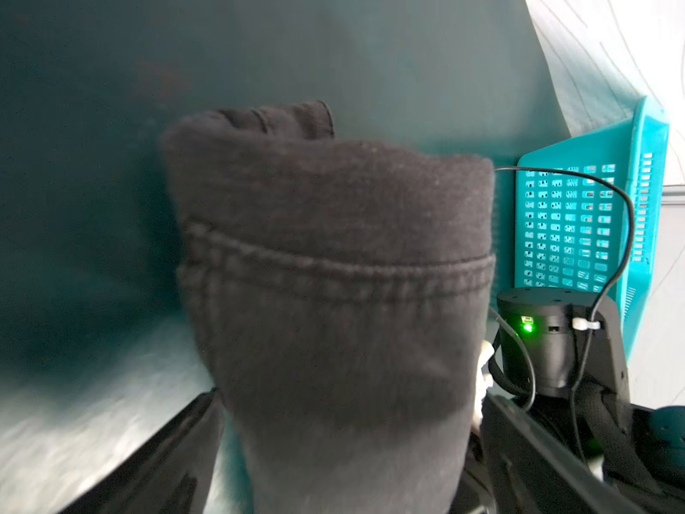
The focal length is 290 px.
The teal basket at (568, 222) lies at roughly 27.8cm from the camera.
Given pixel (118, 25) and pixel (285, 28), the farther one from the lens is pixel (285, 28).
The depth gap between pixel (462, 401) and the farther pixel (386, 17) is 8.0cm.
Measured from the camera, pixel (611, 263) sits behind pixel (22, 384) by 15.4cm.
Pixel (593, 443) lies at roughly 17.2cm from the camera.
